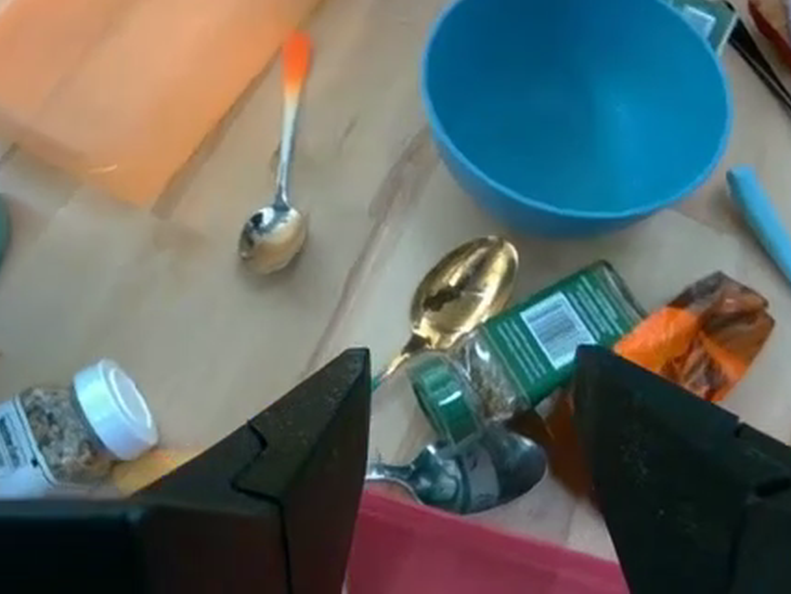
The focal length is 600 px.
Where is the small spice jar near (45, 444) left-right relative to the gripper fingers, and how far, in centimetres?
16.1 left
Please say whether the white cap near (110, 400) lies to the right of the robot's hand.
Nope
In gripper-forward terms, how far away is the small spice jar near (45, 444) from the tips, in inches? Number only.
4.1
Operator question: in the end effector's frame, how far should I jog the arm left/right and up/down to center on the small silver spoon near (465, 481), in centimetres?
1.0 right; 12.7 down
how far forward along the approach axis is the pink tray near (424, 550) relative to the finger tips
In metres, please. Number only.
0.110
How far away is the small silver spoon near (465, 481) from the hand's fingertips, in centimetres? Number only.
17.6
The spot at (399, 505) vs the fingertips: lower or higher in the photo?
Lower
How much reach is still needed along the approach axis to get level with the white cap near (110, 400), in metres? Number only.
0.117
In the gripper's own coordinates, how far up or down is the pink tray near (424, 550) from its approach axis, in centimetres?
15.5 down
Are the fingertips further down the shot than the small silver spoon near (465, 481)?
Nope
